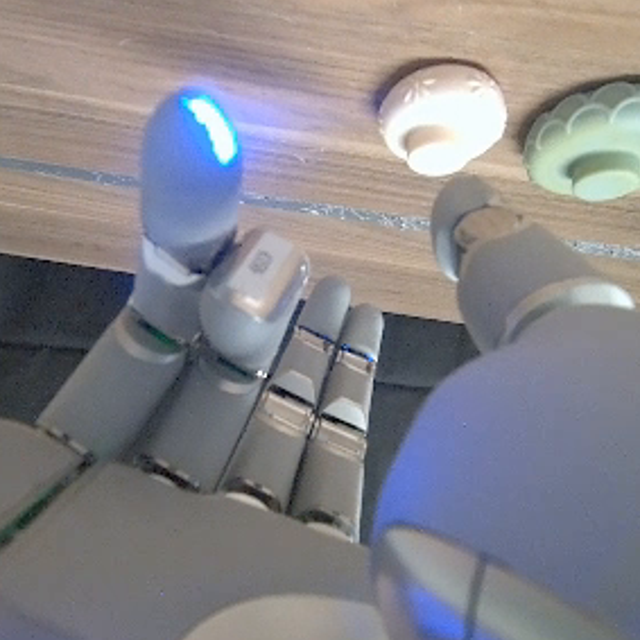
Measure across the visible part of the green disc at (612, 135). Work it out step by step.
Real size: about 4.5 cm
Opposite edges: (598, 88), (630, 192)
Size in the image = sqrt((630 - 598)^2 + (192 - 88)^2) = 109 px
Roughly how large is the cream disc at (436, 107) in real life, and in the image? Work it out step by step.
Real size: about 4.2 cm
Opposite edges: (410, 74), (476, 157)
Size in the image = sqrt((476 - 410)^2 + (157 - 74)^2) = 106 px
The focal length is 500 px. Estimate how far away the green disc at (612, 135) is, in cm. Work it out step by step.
Distance = focal length * real size / size in the image = 500 * 4.5 / 109 = 20.6 cm
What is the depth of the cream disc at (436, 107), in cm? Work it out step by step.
Distance = focal length * real size / size in the image = 500 * 4.2 / 106 = 19.8 cm
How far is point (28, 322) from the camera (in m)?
0.61
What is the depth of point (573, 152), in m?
0.20
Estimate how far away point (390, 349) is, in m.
0.60
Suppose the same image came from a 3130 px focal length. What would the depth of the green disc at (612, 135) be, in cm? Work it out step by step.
Distance = focal length * real size / size in the image = 3130 * 4.5 / 109 = 129.2 cm
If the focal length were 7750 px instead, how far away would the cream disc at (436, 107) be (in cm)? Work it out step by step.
Distance = focal length * real size / size in the image = 7750 * 4.2 / 106 = 307.1 cm
